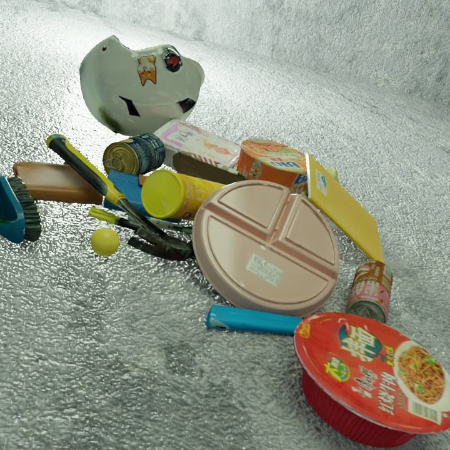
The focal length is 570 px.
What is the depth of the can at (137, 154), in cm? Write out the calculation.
Edge pixels: (103, 164), (164, 146)
Real size across the view ≈ 11.9 cm
Size in pixels = √((164 - 103)² + (164 - 146)²) = 64 px
Depth = focal length · real size / size in pixels = 570 · 11.9 / 64 = 106.0 cm
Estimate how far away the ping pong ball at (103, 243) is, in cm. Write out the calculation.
Edge pixels: (90, 241), (119, 241)
Real size across the view ≈ 4.1 cm
Size in pixels = 119 - 90 = 29 px
Depth = focal length · real size / size in pixels = 570 · 4.1 / 29 = 80.6 cm
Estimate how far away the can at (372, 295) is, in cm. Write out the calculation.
Edge pixels: (380, 261), (365, 317)
Real size across the view ≈ 8.6 cm
Size in pixels = √((380 - 365)² + (317 - 261)²) = 58 px
Depth = focal length · real size / size in pixels = 570 · 8.6 / 58 = 84.5 cm
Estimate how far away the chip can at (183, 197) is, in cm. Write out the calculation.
Edge pixels: (141, 197), (224, 185)
Real size across the view ≈ 13.3 cm
Size in pixels = √((224 - 141)² + (197 - 185)²) = 84 px
Depth = focal length · real size / size in pixels = 570 · 13.3 / 84 = 90.2 cm
